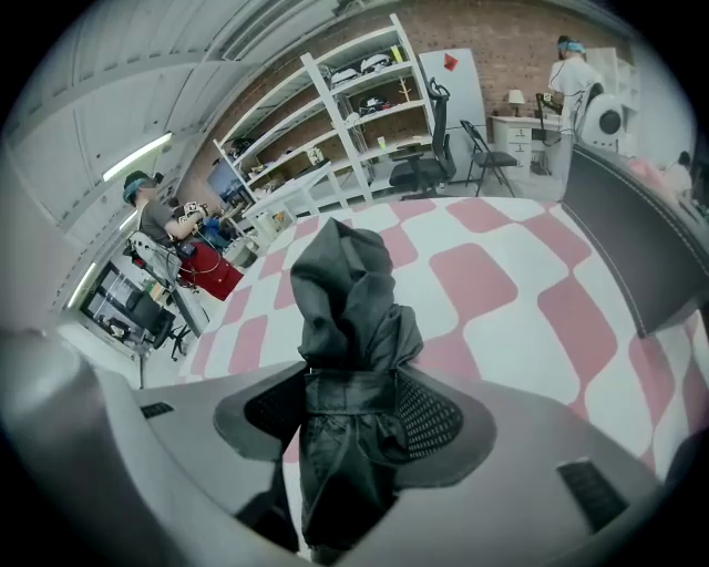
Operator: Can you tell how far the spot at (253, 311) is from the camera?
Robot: The spot at (253, 311) sits about 25.8 centimetres away.
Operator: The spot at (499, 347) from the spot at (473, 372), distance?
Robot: 3.0 centimetres
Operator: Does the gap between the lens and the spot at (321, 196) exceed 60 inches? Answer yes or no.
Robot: yes
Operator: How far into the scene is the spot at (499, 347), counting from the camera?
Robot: Looks like 10.4 centimetres.
